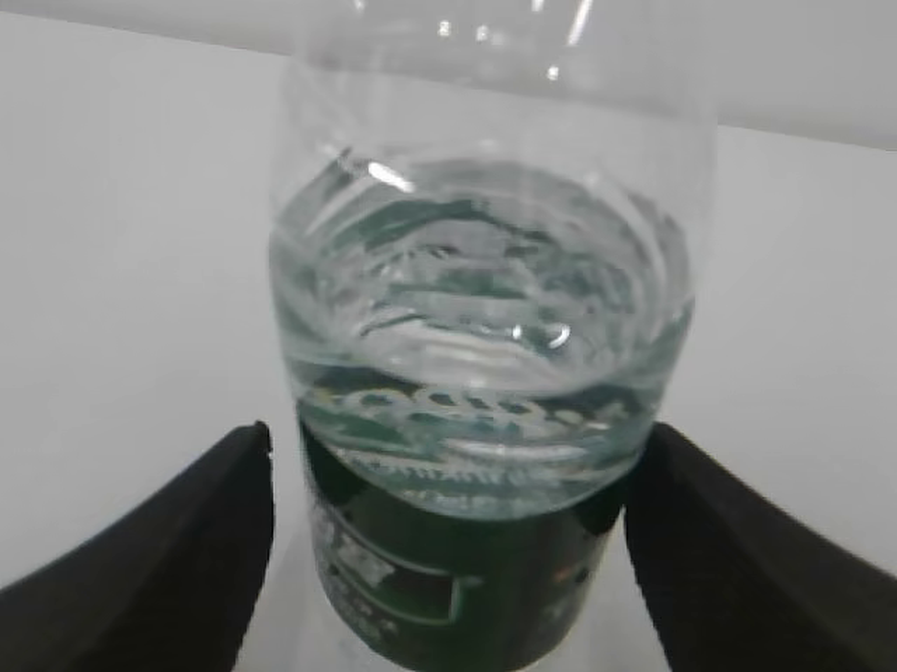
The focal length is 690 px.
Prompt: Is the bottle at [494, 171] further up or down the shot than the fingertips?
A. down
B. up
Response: B

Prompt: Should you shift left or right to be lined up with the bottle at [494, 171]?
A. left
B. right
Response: B

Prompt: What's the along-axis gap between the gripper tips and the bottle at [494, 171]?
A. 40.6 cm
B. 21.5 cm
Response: B

